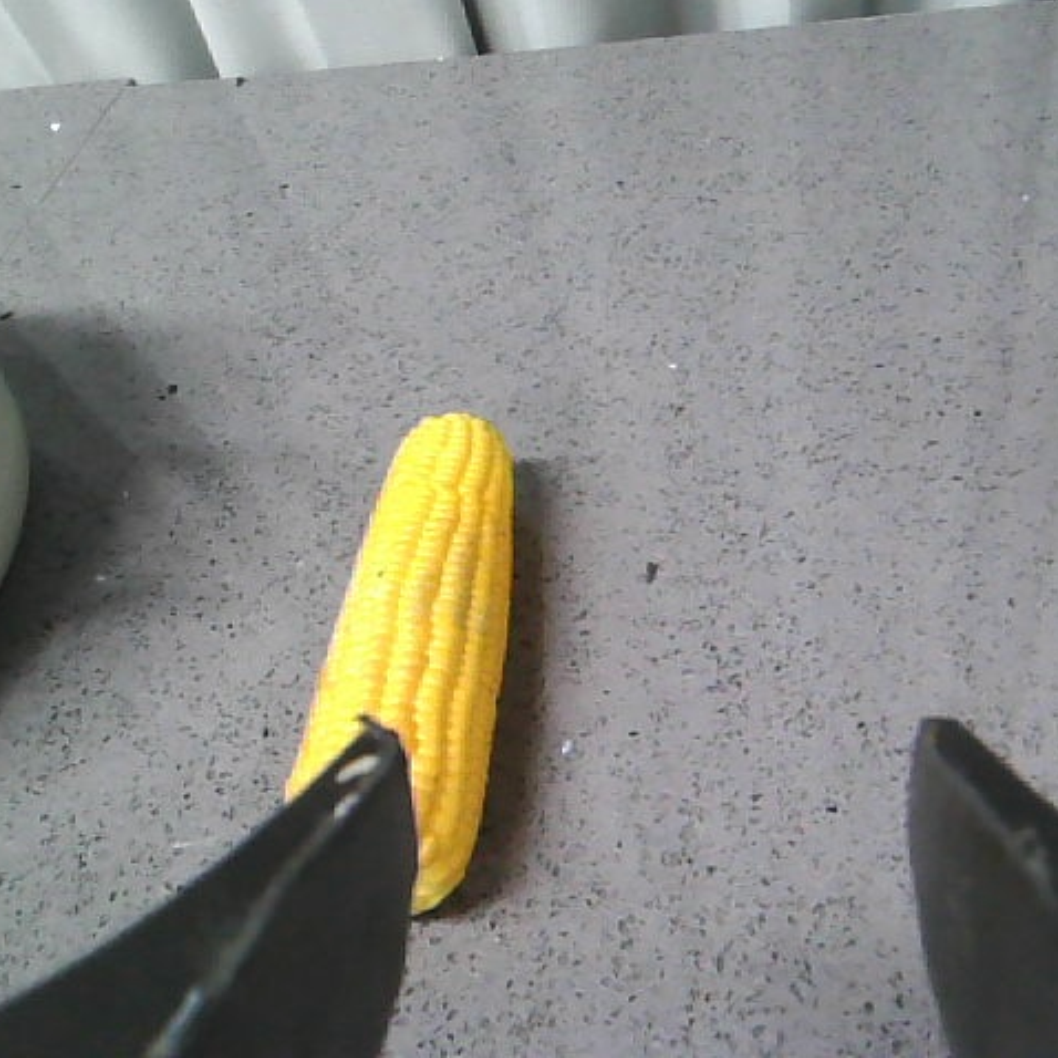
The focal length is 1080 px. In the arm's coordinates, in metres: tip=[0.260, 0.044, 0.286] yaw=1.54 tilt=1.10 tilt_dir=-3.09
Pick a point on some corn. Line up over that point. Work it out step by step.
Corn: at (412, 665)
Spot straight below the gripper: below the picture
Offset right in the picture ≈ -0.084 m
Offset up in the picture ≈ 0.106 m
Picture right, in the arm's axes = (cos(yaw), sin(yaw)) = (cos(1.54), sin(1.54)) = (0.031, 1.000)
Picture up, in the arm's axes = (-sin(yaw), cos(yaw)) = (-1.000, 0.031)
Move = offset right × picture right + offset up × picture up = -0.084 × (0.031, 1.000) + 0.106 × (-1.000, 0.031) = (-0.109, -0.081) m
Goal = tip + move = (0.260, 0.044) + (-0.109, -0.081) = (0.151, -0.037) m
Length of the move = √((-0.109)² + (-0.081)²) = 0.136 m
Lined up already (within 0.02 m)? 0.136 ≥ 0.02, so no
